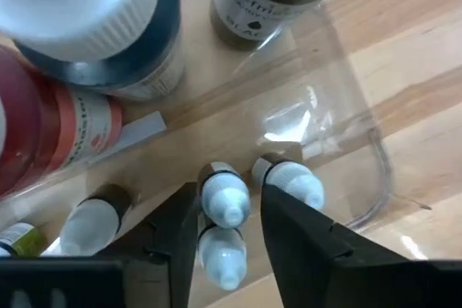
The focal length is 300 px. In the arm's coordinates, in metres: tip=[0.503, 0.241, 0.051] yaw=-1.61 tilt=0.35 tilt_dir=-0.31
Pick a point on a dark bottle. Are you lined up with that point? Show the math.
Dark bottle: at (257, 5)
Spot straight below the gripper: (235, 199)
Offset right in the image ≈ 0.002 m
Offset up in the image ≈ 0.059 m
Image right, in the arm's axes = (cos(yaw), sin(yaw)) = (cos(-1.61), sin(-1.61)) = (-0.039, -0.999)
Image up, in the arm's axes = (-sin(yaw), cos(yaw)) = (0.999, -0.039)
Move = offset right × image right + offset up × image up = 0.002 × (-0.039, -0.999) + 0.059 × (0.999, -0.039) = (0.059, -0.004) m
Goal = tip + move = (0.503, 0.241) + (0.059, -0.004) = (0.562, 0.237) m
Length of the move = √(0.059² + (-0.004)²) = 0.059 m
Lined up (within 0.02 m)? 0.059 ≥ 0.02, so no
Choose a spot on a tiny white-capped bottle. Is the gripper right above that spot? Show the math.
Tiny white-capped bottle: at (222, 246)
Spot straight below the gripper: (235, 199)
Offset right in the image ≈ -0.005 m
Offset up in the image ≈ -0.014 m
Image right, in the arm's axes = (cos(yaw), sin(yaw)) = (cos(-1.61), sin(-1.61)) = (-0.039, -0.999)
Image up, in the arm's axes = (-sin(yaw), cos(yaw)) = (0.999, -0.039)
Move = offset right × image right + offset up × image up = -0.005 × (-0.039, -0.999) + (-0.014) × (0.999, -0.039) = (-0.014, 0.006) m
Goal = tip + move = (0.503, 0.241) + (-0.014, 0.006) = (0.489, 0.247) m
Length of the move = √((-0.014)² + 0.006²) = 0.015 m
Lined up (within 0.02 m)? 0.015 < 0.02, so yes
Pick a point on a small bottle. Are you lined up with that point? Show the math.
Small bottle: at (225, 194)
Spot straight below the gripper: (235, 199)
Offset right in the image ≈ -0.005 m
Offset up in the image ≈ 0.003 m
Image right, in the arm's axes = (cos(yaw), sin(yaw)) = (cos(-1.61), sin(-1.61)) = (-0.039, -0.999)
Image up, in the arm's axes = (-sin(yaw), cos(yaw)) = (0.999, -0.039)
Move = offset right × image right + offset up × image up = -0.005 × (-0.039, -0.999) + 0.003 × (0.999, -0.039) = (0.003, 0.005) m
Goal = tip + move = (0.503, 0.241) + (0.003, 0.005) = (0.506, 0.246) m
Length of the move = √(0.003² + 0.005²) = 0.006 m
Lined up (within 0.02 m)? 0.006 < 0.02, so yes
